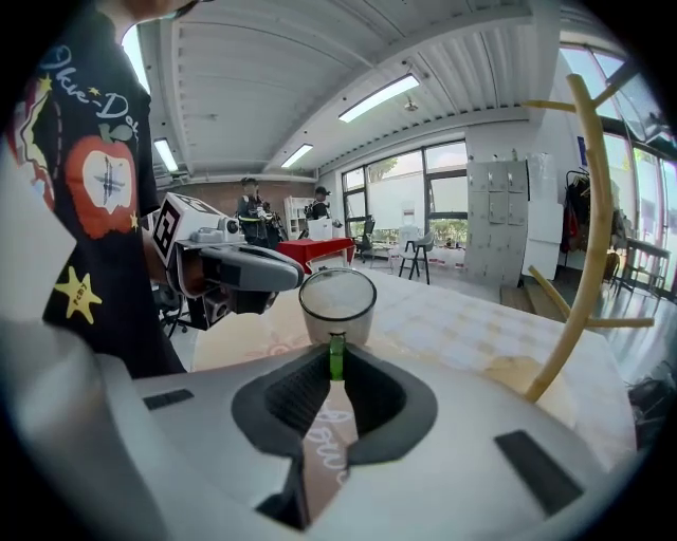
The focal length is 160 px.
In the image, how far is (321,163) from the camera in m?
4.319

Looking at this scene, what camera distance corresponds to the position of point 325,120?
229.3cm

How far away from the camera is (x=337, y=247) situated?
1.763 meters

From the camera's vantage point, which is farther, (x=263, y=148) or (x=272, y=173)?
(x=272, y=173)

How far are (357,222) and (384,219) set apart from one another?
2.918 feet

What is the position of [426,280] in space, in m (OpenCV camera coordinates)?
(1.431, 0.203, 2.339)

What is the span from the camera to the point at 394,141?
278.4 centimetres

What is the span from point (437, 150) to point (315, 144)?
8.770 ft

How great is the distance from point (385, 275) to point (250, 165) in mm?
4667

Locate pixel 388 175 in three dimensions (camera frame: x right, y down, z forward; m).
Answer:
(1.278, -2.259, 3.509)

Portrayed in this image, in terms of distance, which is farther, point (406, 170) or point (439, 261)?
point (406, 170)

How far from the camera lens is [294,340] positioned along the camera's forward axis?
276 millimetres

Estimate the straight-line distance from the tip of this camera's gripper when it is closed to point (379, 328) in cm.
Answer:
21.9

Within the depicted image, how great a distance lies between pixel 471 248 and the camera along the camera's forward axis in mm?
2029

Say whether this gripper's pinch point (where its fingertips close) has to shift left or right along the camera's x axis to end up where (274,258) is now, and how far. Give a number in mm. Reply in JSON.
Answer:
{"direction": "left", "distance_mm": 67}

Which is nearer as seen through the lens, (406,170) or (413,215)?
(413,215)

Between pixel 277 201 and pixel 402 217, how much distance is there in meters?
3.545

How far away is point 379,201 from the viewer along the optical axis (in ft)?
12.822

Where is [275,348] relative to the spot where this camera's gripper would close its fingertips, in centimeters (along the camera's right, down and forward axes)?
(-10.2, 9.0, 15.0)

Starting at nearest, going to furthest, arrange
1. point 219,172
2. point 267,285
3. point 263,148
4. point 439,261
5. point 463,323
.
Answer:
point 267,285, point 463,323, point 439,261, point 263,148, point 219,172

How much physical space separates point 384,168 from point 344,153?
1.190 meters

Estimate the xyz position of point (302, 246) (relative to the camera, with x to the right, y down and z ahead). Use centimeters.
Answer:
(-33.4, -20.3, 151.0)

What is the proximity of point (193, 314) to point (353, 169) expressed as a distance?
199.71 inches

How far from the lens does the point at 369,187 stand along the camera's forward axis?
401.9cm

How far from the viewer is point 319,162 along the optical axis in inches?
166.91

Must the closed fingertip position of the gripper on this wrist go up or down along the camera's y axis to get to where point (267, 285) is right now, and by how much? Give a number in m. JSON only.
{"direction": "up", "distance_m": 0.036}

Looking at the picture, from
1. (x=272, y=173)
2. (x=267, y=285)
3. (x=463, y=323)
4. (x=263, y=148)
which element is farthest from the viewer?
(x=272, y=173)
